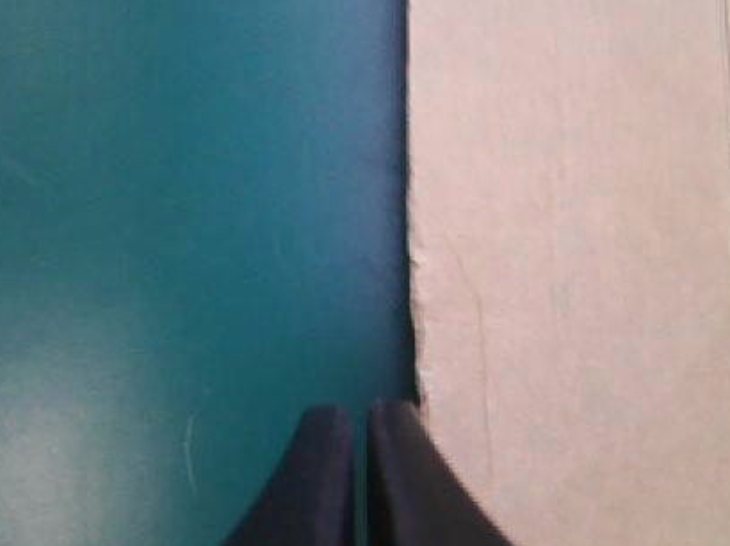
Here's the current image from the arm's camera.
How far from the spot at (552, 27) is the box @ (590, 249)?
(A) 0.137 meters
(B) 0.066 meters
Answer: B
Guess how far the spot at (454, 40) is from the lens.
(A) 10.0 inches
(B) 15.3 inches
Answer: A
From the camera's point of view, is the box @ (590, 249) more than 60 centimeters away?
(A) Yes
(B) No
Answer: B
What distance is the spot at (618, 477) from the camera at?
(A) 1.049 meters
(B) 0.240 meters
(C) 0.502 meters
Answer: B
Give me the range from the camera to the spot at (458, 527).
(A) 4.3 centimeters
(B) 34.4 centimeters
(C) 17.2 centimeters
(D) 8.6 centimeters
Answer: D
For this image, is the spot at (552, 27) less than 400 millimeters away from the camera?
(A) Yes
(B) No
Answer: A
